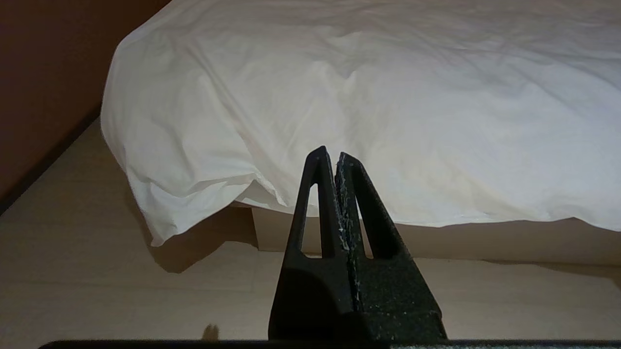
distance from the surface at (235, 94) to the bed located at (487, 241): 737 millimeters.
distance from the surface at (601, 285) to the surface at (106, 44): 1981 millimeters.
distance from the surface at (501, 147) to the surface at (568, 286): 622 millimeters.
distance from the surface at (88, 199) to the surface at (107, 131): 592 millimeters.
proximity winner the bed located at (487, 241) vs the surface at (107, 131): The surface at (107, 131).
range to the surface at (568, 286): 834 millimeters.
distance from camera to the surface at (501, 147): 496 millimeters.
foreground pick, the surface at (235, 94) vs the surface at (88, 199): The surface at (235, 94).
